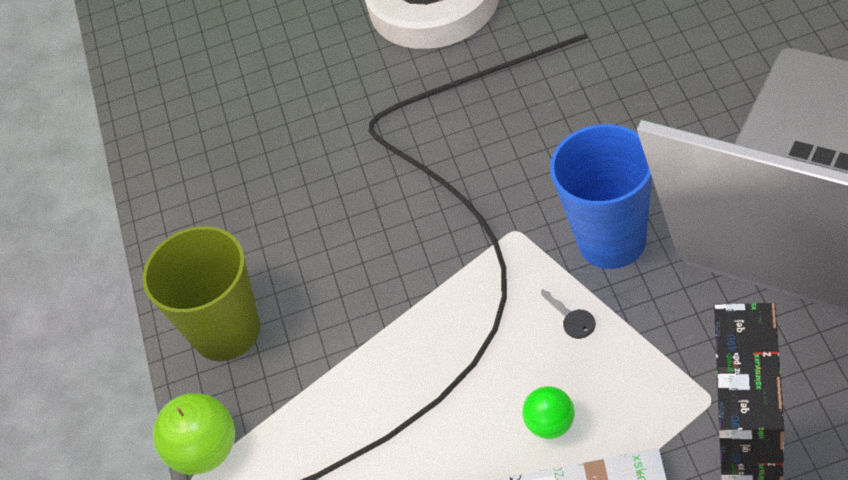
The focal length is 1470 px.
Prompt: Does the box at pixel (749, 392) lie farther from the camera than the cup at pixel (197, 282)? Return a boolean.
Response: false

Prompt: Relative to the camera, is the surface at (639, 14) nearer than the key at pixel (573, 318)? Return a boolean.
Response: false

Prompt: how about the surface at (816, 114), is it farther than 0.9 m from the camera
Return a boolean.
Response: true

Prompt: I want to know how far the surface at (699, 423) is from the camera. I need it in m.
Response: 1.10 m

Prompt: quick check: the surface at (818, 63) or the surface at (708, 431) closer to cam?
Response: the surface at (708, 431)

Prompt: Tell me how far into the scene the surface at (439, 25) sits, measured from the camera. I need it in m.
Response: 1.36 m

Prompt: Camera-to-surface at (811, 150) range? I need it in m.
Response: 1.22 m

